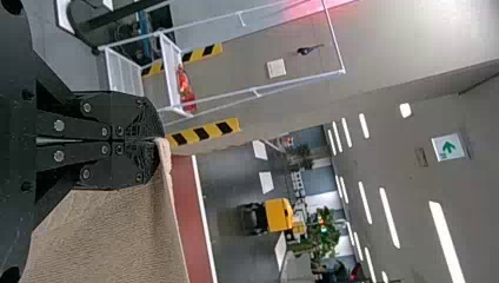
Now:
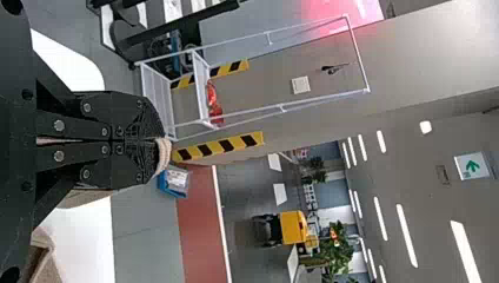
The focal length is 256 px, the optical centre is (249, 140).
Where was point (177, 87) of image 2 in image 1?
[148, 74]
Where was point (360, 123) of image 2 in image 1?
[338, 105]
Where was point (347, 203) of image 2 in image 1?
[334, 189]
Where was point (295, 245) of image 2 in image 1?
[283, 232]
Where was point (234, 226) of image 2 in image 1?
[218, 217]
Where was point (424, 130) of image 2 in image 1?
[404, 113]
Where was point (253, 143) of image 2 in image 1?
[229, 130]
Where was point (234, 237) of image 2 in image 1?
[218, 227]
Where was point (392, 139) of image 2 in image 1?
[374, 123]
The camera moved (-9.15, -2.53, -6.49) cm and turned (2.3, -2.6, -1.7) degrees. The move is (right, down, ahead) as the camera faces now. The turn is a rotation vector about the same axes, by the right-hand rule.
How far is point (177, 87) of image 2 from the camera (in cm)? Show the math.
In image 1: (148, 74)
Lens distortion: small
Without the rotation = (148, 74) rotated by (-2.3, 2.6, 1.7) degrees = (164, 83)
Parallax in x = 164 - 177 = -13 px
Pixels from centre = 164 - 249 = -85 px
Depth = (focal length * move right - pixels from centre * move ahead) / parallax = (256 * (-9.15) - (-85) * (-6.49)) / (-13) = (-2342.4 - 551.65) / (-13) = -2894.05 / (-13) = 222.6 cm
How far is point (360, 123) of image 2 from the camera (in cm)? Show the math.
In image 1: (338, 105)
Lens distortion: small
Without the rotation = (338, 105) rotated by (-2.3, 2.6, 1.7) degrees = (352, 118)
Parallax in x = 352 - 360 = -8 px, too small to triangulate
Depth ~ 195.5 cm
